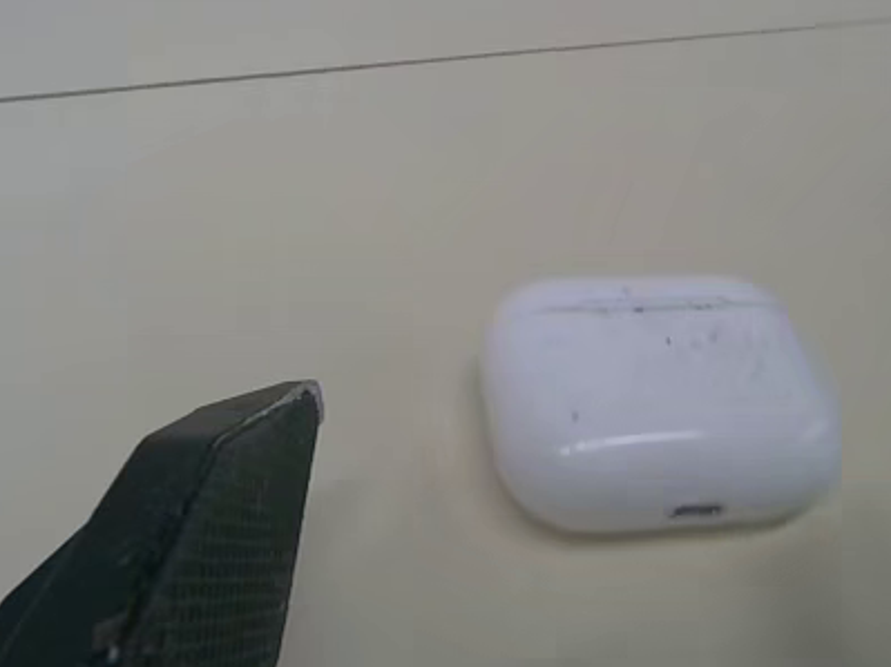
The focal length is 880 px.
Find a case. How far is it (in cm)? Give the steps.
Location: (659, 398)
Opposite edges: (485, 406), (836, 406)
Apparent span = 836 - 485 = 351 px
Actual span ≈ 5.4 cm
Distance = focal length × actual span / apparent span = 880 × 5.4 / 351 = 13.5 cm
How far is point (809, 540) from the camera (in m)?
0.136
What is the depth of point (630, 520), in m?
0.126
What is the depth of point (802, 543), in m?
0.136
